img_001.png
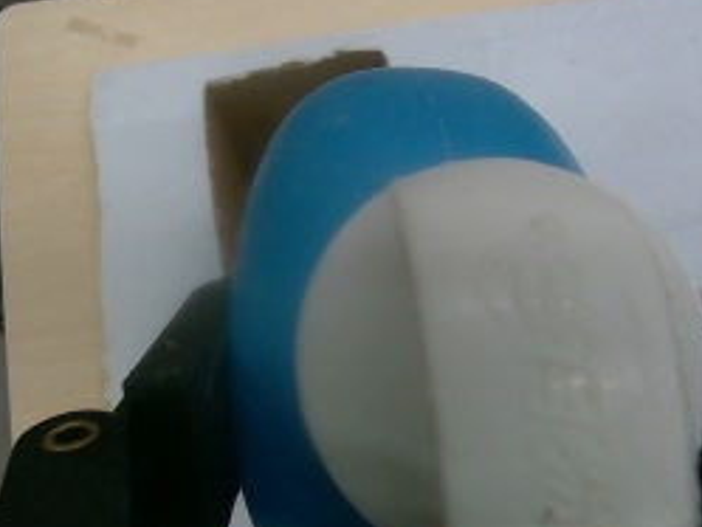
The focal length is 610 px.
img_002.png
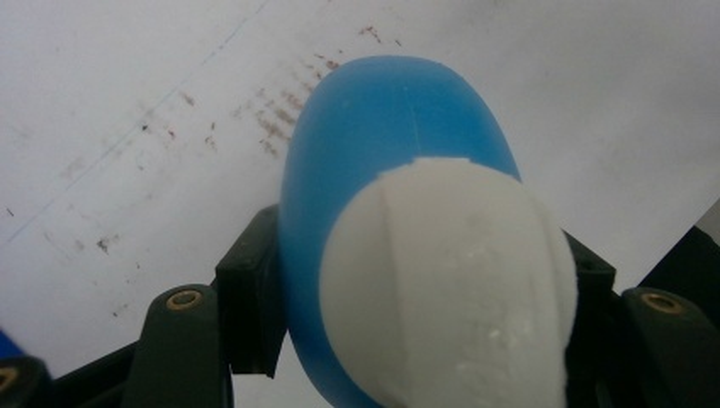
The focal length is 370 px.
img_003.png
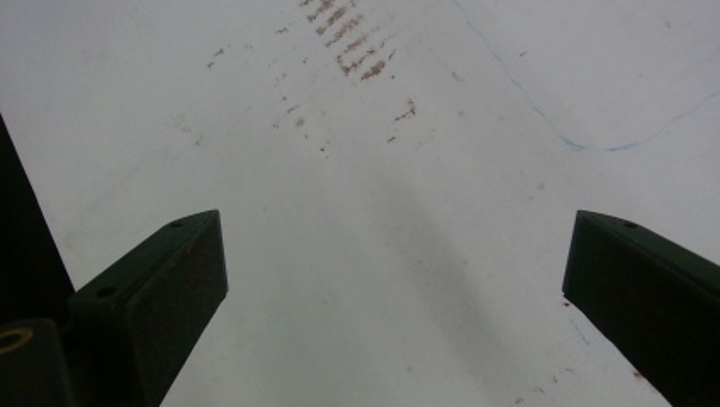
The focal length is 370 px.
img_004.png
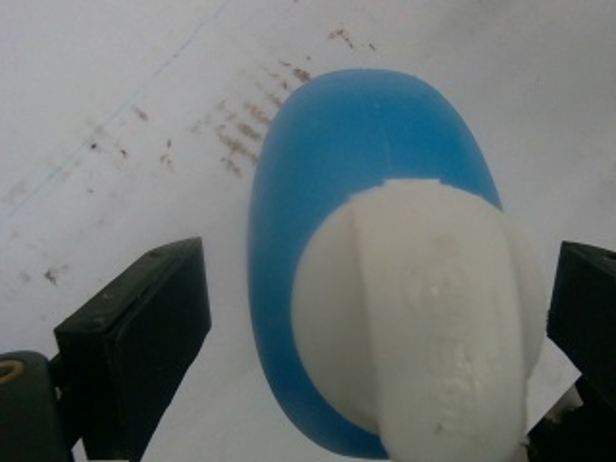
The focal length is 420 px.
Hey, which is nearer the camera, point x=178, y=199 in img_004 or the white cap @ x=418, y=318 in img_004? The white cap @ x=418, y=318 in img_004
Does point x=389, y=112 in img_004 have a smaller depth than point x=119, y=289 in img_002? Yes
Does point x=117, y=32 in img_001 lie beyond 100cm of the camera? No
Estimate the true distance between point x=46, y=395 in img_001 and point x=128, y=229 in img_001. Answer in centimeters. Around 14.2cm
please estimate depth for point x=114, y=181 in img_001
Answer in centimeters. Around 49.3cm
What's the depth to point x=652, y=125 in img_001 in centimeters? Around 47.8cm
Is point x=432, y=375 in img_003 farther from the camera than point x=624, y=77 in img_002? No
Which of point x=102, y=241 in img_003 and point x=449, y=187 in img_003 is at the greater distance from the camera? Point x=102, y=241 in img_003
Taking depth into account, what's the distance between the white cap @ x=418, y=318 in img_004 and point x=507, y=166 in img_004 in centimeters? Around 22.9cm
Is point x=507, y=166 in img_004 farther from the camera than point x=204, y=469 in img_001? Yes
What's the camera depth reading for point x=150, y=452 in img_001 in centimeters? Around 7.3cm
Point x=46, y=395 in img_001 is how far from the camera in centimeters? Around 46.9cm
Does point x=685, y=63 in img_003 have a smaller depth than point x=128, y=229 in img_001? Yes
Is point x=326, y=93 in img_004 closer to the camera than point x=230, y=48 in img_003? Yes
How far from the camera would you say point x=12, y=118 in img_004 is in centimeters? Around 24.3cm
